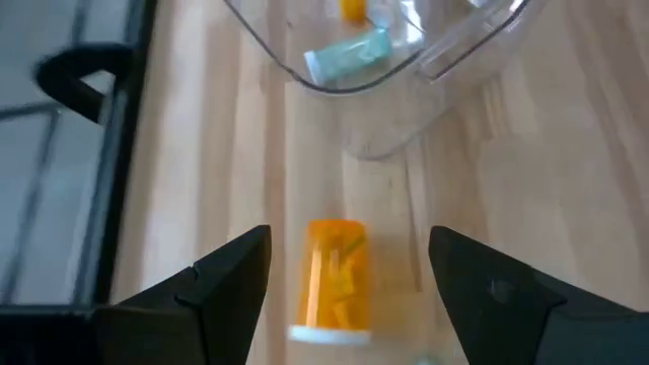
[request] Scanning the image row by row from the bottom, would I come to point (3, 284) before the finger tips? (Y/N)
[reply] Y.
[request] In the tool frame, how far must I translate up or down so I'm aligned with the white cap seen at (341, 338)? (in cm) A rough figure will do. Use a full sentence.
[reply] The TCP, moving up or down in the tool frame to center on the white cap seen at (341, 338), needs to go 8 centimeters down.
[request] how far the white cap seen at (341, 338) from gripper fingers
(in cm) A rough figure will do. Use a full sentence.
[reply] From the fingertips, the distance to the white cap seen at (341, 338) comes to 9 centimeters.
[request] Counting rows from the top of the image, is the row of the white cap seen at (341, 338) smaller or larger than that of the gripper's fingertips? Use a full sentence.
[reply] The row number is larger for the white cap seen at (341, 338).
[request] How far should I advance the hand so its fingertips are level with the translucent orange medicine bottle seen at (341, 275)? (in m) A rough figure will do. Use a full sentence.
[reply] The axial distance from the jaws to the translucent orange medicine bottle seen at (341, 275) is 0.06 meters.
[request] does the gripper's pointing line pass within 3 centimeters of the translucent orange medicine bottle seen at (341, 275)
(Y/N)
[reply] N.
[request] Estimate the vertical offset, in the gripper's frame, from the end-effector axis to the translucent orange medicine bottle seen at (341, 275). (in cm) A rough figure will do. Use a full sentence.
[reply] The gripper's vertical error to the translucent orange medicine bottle seen at (341, 275), expressed in its own frame, is 5 centimeters down.
